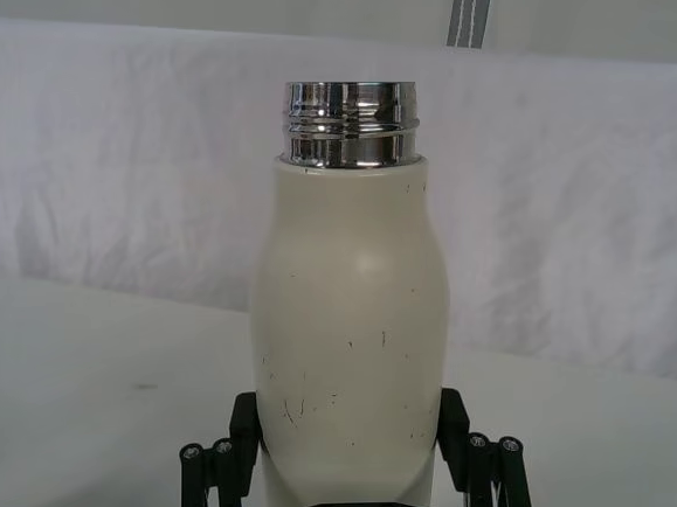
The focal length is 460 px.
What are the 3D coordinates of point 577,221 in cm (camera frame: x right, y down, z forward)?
(26.2, -3.5, 50.9)

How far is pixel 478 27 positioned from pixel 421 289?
662 millimetres

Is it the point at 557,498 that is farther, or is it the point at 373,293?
the point at 557,498

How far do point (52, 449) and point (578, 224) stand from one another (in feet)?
1.74

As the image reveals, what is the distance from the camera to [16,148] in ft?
1.94

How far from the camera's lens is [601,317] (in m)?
0.53

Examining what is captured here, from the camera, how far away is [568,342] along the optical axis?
54.5cm

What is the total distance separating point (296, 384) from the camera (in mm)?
141

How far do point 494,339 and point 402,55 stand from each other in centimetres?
34.4

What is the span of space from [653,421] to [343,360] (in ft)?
1.29

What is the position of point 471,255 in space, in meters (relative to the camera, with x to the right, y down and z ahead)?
(0.155, 0.002, 0.537)

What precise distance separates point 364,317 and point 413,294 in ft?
0.05

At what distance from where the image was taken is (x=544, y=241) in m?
0.52

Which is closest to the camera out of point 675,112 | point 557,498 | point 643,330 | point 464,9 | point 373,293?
point 373,293

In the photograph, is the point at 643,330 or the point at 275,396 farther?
the point at 643,330

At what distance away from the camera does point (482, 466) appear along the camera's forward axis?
14.4cm

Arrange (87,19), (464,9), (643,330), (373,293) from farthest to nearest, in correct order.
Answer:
(87,19), (464,9), (643,330), (373,293)

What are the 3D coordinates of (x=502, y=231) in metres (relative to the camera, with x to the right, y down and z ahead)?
(0.185, -0.024, 0.524)

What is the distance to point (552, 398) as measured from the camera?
16.44 inches

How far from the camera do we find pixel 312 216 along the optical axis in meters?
0.13

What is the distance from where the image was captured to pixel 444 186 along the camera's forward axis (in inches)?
20.50

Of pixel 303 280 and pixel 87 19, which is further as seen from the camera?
pixel 87 19

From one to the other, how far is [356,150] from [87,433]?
31.4 cm
